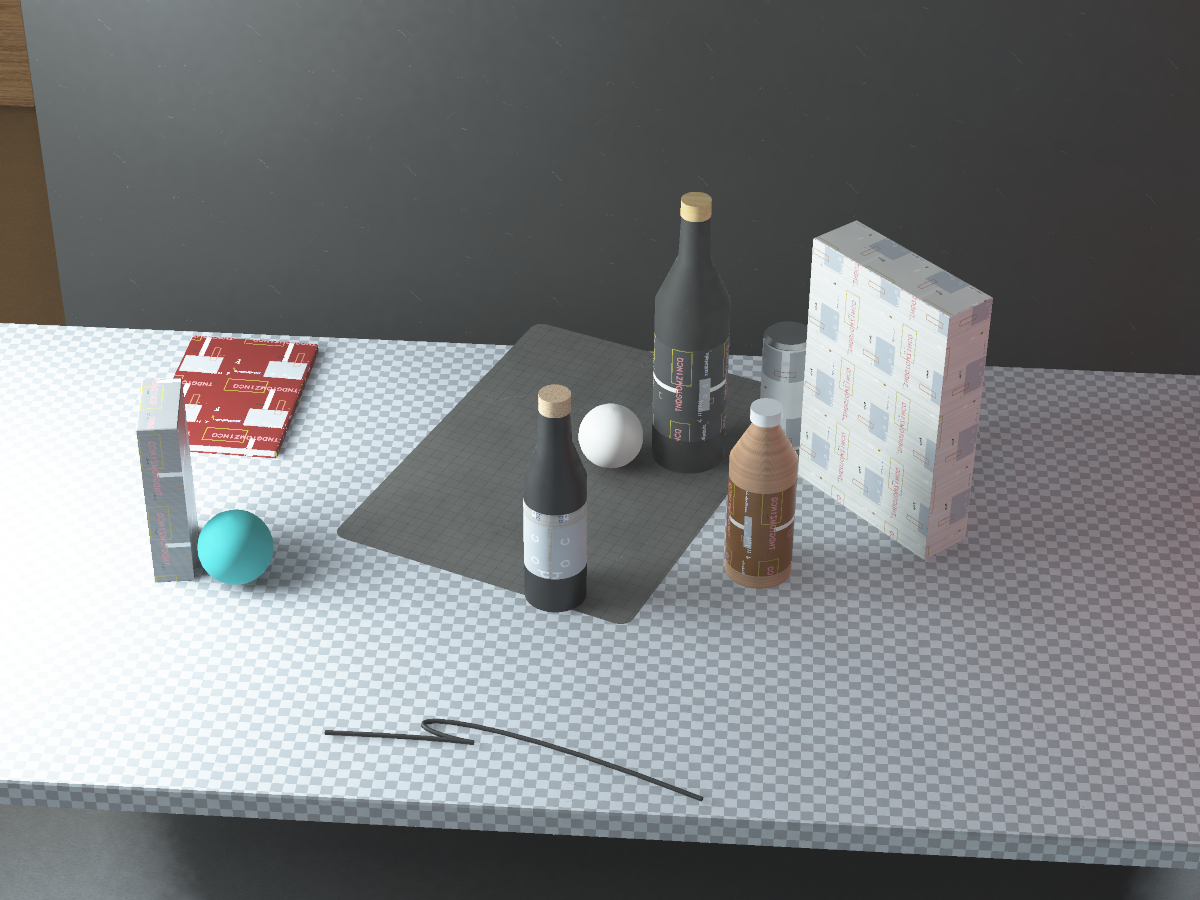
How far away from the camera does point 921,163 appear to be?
2.872 m

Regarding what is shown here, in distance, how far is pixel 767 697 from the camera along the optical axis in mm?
2238

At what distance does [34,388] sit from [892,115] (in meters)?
1.021

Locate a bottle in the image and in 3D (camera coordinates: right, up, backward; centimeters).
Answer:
(691, 350), at (9.1, 9.9, -243.7)

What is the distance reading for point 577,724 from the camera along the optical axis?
86.84 inches

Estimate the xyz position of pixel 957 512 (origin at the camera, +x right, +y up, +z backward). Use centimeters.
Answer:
(35.1, -6.1, -240.5)

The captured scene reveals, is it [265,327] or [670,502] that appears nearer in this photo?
[670,502]

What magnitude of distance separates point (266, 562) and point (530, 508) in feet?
0.883

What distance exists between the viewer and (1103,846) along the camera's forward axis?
209.2cm

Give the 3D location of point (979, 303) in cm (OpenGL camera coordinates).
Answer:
(35.1, 13.6, -226.6)

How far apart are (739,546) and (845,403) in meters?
0.188

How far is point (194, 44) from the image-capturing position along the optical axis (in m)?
2.850

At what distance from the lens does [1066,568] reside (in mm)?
2398

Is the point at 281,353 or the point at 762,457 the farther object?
the point at 281,353

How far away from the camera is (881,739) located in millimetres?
2192

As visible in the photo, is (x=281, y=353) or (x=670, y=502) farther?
(x=281, y=353)

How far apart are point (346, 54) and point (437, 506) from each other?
0.648 m

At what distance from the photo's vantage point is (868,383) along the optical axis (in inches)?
93.54
